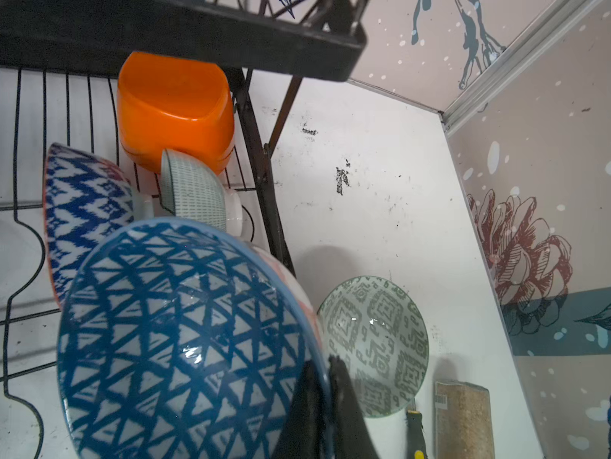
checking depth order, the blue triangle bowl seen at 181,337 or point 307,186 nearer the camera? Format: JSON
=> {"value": "blue triangle bowl seen at 181,337"}
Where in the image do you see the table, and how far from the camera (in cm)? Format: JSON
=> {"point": [376, 178], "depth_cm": 43.7}
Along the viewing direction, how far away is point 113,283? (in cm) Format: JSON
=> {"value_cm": 11.8}
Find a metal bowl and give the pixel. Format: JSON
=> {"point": null}
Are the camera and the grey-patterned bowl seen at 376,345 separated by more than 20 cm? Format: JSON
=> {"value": true}
